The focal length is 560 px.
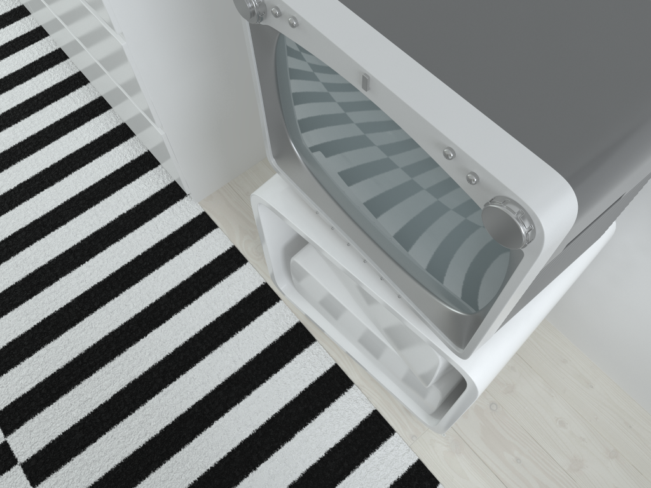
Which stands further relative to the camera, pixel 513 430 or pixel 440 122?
pixel 513 430

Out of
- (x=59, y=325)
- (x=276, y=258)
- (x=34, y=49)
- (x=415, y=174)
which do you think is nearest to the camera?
(x=415, y=174)

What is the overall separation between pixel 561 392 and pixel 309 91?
2.95ft

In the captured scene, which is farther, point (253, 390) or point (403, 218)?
point (253, 390)

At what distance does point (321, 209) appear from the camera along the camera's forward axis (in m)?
0.82

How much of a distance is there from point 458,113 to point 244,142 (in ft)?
3.24

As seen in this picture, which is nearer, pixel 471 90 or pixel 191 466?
pixel 471 90

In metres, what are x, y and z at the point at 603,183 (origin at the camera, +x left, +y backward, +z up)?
(-0.22, -0.45, 0.05)

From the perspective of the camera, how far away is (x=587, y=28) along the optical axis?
51 centimetres

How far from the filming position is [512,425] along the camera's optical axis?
1162mm

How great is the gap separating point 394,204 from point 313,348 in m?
0.69

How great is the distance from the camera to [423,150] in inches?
20.9

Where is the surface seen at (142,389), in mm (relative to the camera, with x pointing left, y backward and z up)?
(394, -1212, -314)

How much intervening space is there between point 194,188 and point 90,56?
38 cm

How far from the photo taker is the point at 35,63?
1.68 meters

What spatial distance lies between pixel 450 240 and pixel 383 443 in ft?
2.29

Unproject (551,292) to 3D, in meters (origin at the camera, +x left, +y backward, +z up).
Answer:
(-0.32, -0.80, -0.07)

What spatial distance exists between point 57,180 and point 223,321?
0.61m

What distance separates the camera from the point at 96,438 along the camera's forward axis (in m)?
1.17

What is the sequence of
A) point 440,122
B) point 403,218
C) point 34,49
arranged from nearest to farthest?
point 440,122, point 403,218, point 34,49

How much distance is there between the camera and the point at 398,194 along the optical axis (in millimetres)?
606

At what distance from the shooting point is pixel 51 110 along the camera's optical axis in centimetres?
159

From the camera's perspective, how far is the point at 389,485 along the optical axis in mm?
1111
